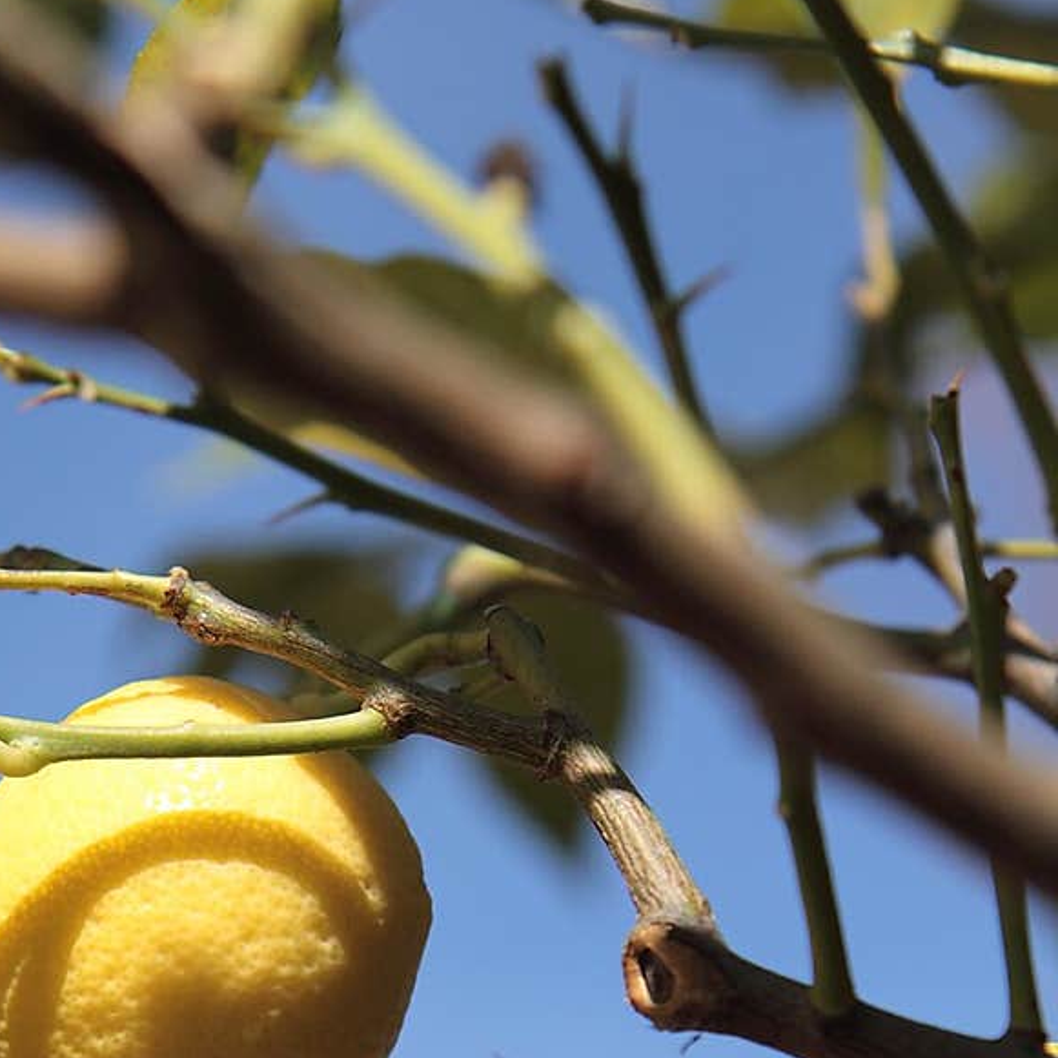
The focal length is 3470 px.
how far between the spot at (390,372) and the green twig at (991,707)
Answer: roughly 21.4 cm
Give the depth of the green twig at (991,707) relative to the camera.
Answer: Somewhere near 44.5 cm.
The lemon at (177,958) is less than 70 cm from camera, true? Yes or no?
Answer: Yes
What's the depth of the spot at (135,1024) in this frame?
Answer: 47.5 cm, roughly.
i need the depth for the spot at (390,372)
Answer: It's about 24.9 cm away.
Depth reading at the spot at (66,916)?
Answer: Its depth is about 47.8 cm.
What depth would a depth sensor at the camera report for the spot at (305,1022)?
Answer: Depth: 47.8 cm.
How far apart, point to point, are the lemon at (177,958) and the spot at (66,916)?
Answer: ~1.7 cm
